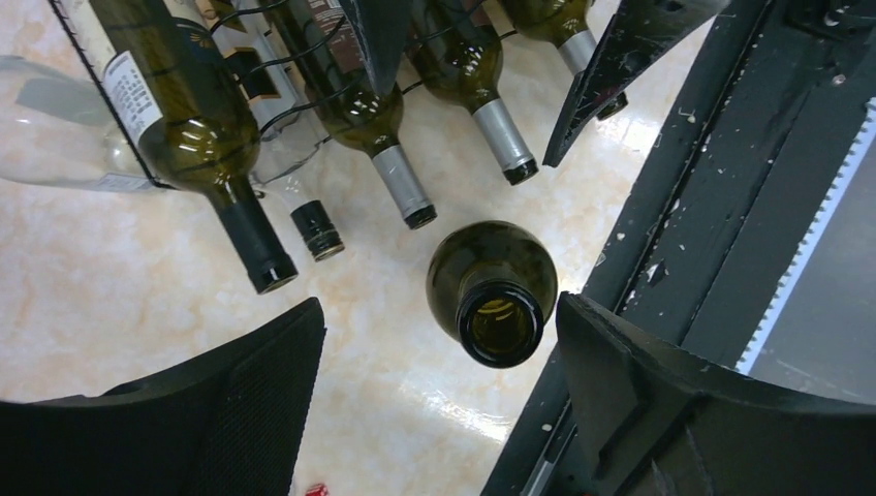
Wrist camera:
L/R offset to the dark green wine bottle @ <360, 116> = left: 2.8 inches
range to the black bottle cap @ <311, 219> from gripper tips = 10.2 inches
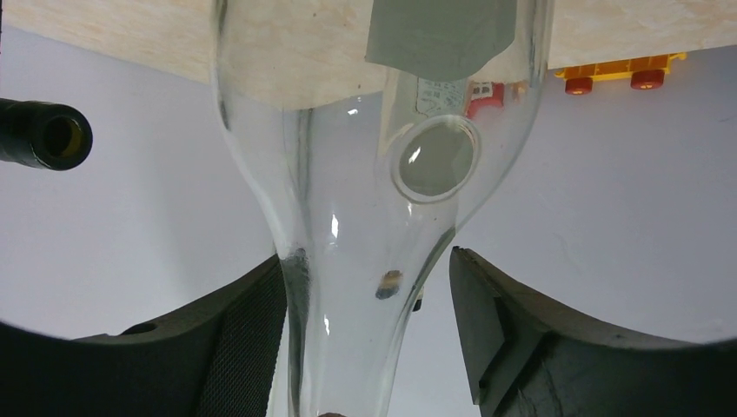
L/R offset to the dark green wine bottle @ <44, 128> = left: 5.5 inches
